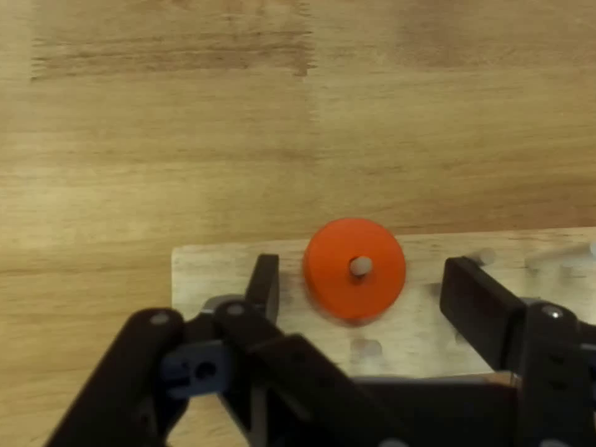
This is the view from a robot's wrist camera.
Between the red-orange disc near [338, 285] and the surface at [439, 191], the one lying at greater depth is the surface at [439, 191].
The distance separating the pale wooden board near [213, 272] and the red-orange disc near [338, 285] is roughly 5 cm.
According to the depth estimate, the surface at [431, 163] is 23 cm from the camera.
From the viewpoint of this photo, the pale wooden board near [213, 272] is 20 cm away.
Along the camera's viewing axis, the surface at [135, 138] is 21 cm out.
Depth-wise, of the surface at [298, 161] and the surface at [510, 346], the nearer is the surface at [510, 346].
